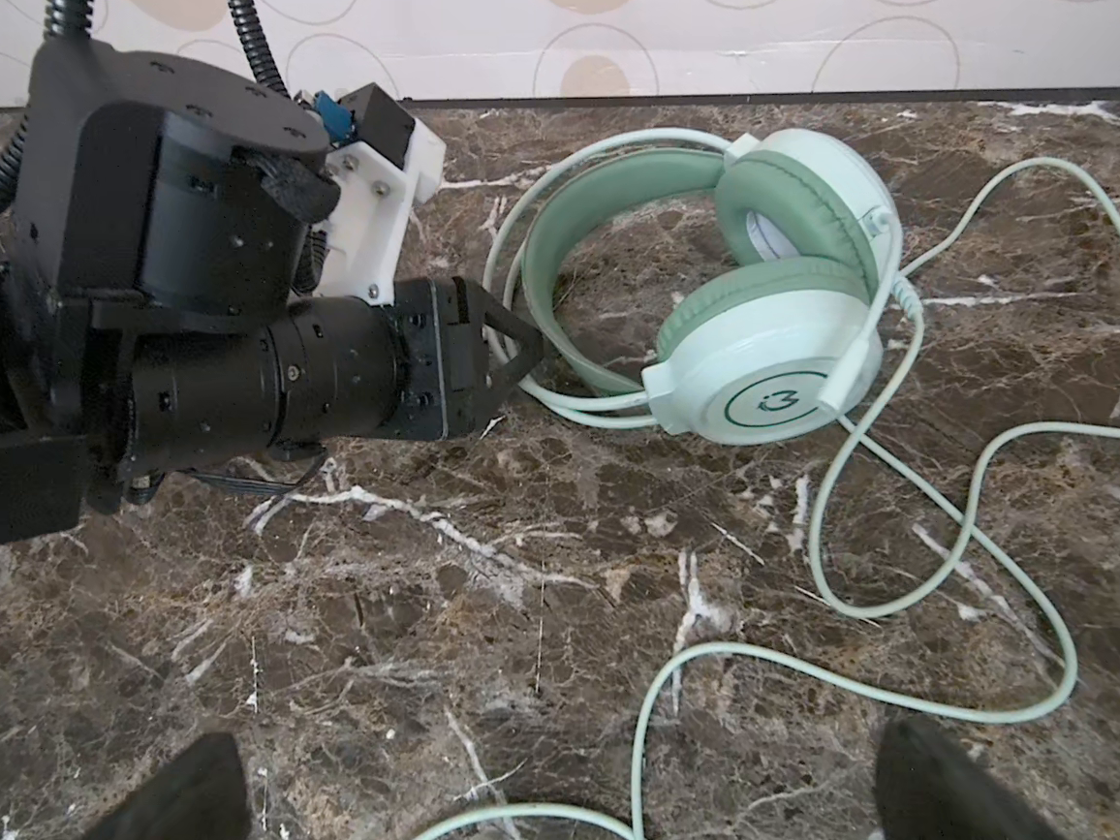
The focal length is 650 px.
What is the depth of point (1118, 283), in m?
0.37
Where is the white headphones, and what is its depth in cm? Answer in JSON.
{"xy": [770, 359], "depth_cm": 28.6}
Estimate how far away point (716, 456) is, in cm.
35.1
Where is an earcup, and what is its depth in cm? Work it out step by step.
Location: (763, 279)
Edges: (663, 323), (854, 268)
Apparent size = √((854 − 663)² + (323 − 268)²) = 199 px
Physical size ≈ 8.5 cm
Distance from the camera = focal length × physical size / apparent size = 650 × 8.5 / 199 = 27.8 cm
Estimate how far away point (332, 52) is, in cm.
54.7
